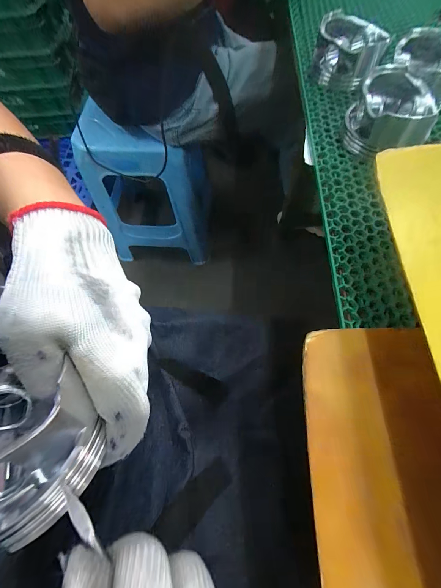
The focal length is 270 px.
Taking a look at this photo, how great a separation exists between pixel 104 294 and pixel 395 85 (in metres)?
0.367

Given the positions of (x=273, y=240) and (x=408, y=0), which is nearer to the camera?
(x=408, y=0)

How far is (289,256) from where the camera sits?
1132mm

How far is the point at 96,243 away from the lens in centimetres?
16.6

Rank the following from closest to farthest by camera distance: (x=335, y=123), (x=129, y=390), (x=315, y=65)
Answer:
(x=129, y=390), (x=335, y=123), (x=315, y=65)

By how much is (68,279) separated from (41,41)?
1127 millimetres

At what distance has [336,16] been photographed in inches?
12.98

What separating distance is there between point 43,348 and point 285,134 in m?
0.764

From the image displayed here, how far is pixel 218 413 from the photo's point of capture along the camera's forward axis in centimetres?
39.4

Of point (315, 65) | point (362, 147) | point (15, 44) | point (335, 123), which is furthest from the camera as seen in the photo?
point (15, 44)

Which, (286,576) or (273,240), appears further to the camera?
(273,240)

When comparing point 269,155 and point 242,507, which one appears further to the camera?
point 269,155

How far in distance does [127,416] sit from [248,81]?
0.648 m

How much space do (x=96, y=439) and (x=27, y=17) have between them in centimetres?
119.9

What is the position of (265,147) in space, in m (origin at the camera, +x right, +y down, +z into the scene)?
(0.131, -0.424, 0.768)

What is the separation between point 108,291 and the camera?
153 mm

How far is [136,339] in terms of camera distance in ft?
0.507

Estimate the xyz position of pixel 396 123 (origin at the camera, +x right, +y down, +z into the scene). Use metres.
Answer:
(0.169, -0.163, 0.253)

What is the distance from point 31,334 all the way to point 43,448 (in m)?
0.051

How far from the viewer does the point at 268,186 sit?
3.029 ft

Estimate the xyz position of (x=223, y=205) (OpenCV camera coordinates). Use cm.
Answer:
(1.2, -34.4, 104.6)

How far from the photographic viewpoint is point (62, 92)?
0.910 meters

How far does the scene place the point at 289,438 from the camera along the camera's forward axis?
0.402 metres
